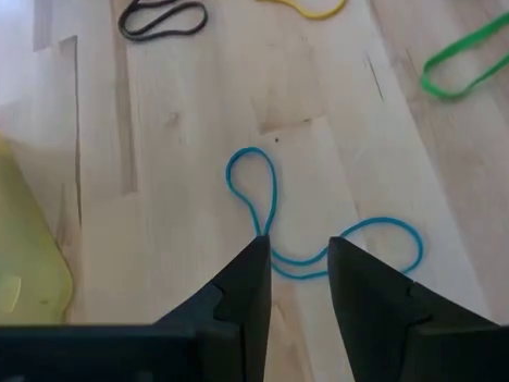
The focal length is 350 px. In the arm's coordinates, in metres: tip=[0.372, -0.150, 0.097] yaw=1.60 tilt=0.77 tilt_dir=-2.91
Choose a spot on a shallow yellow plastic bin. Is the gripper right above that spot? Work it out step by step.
Shallow yellow plastic bin: at (24, 294)
Going straight down, the gripper lands at: (319, 288)
Error right in the image ≈ -0.148 m
Error up in the image ≈ -0.004 m
Image right, in the arm's axes = (cos(yaw), sin(yaw)) = (cos(1.60), sin(1.60)) = (-0.029, 1.000)
Image up, in the arm's axes = (-sin(yaw), cos(yaw)) = (-1.000, -0.029)
Move = error right × image right + error up × image up = -0.148 × (-0.029, 1.000) + (-0.004) × (-1.000, -0.029) = (0.008, -0.148) m
New position = tip + move = (0.372, -0.150) + (0.008, -0.148) = (0.380, -0.298) m
Distance to move = √(0.008² + (-0.148)²) = 0.148 m
Lined up (within 0.02 m)? 0.148 ≥ 0.02, so no
